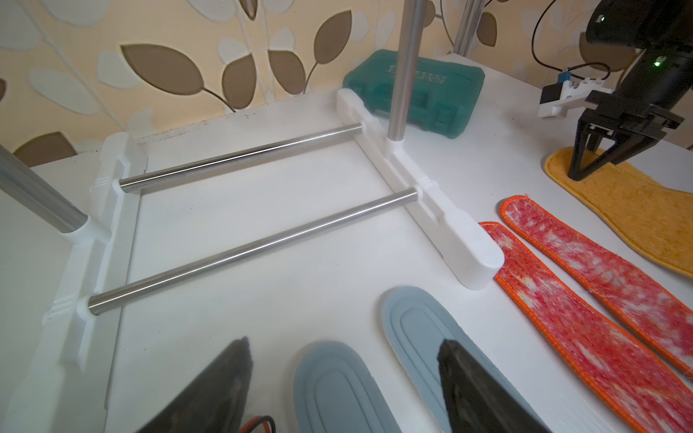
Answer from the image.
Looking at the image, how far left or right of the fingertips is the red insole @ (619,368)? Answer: Best guess: 237 mm right.
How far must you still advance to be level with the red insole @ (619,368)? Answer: Around 67 mm forward.
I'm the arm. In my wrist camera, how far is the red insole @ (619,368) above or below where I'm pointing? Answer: 117 mm down in the tool frame.
